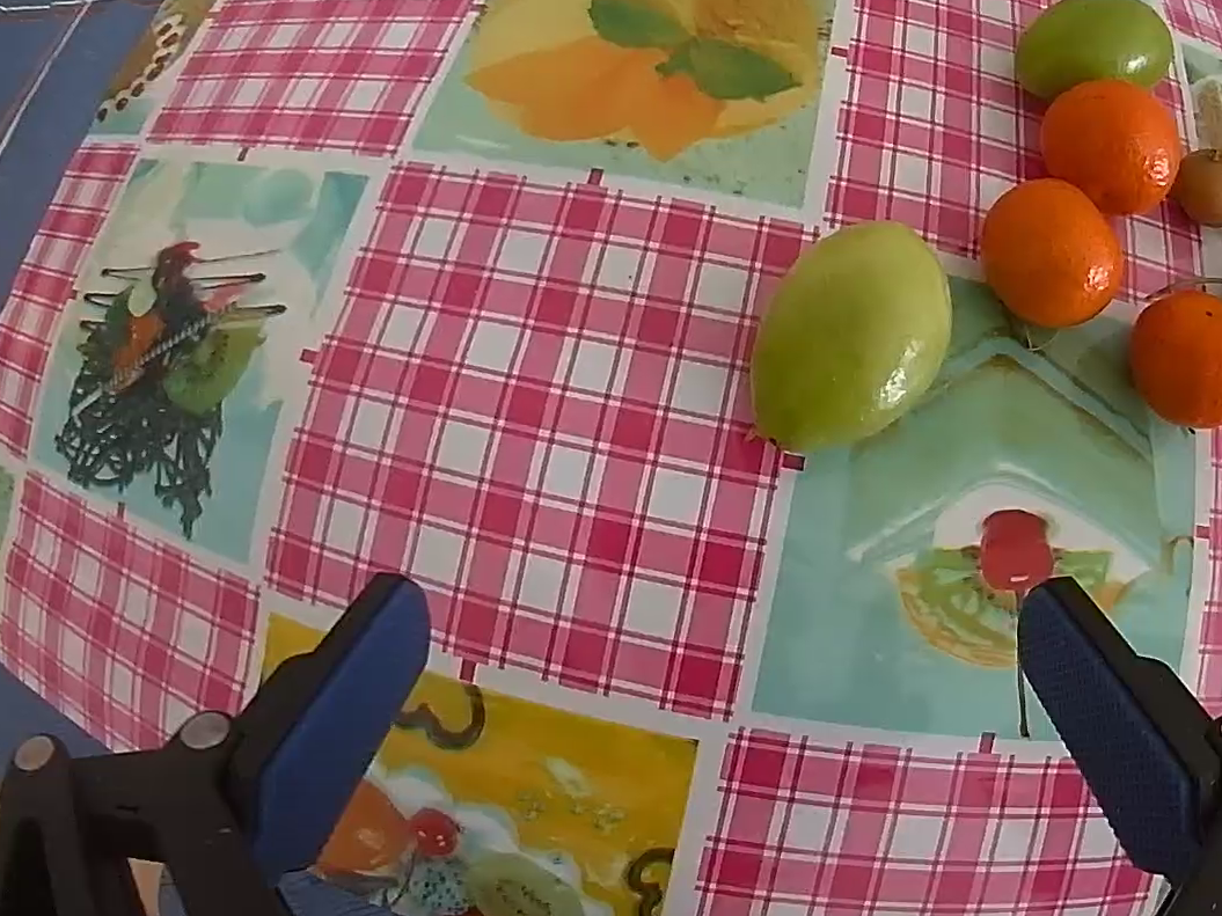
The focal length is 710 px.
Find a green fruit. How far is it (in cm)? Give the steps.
Location: (856, 324)
Opposite edges: (796, 451), (908, 228)
Apparent size = sqrt((908 - 796)^2 + (451 - 228)^2) = 250 px
Real size: about 5.3 cm
Distance = focal length * real size / apparent size = 710 * 5.3 / 250 = 15.1 cm
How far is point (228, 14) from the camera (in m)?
0.21
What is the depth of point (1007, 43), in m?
0.20
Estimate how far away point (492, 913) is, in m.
0.13
